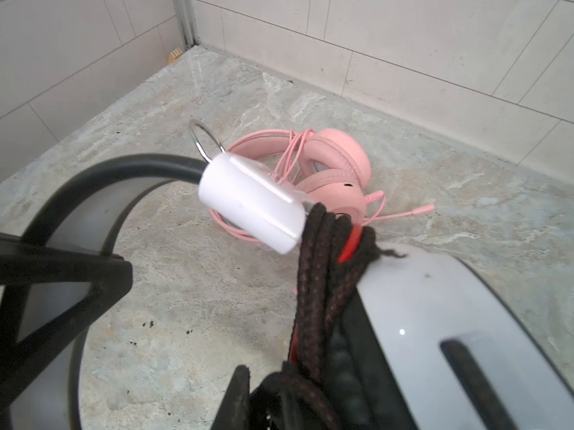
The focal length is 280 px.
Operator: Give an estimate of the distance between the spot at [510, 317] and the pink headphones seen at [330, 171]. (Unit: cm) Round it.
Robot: 27 centimeters
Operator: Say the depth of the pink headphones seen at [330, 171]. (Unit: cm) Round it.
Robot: 32 centimeters
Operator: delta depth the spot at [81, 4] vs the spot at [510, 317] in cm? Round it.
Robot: 41 centimeters
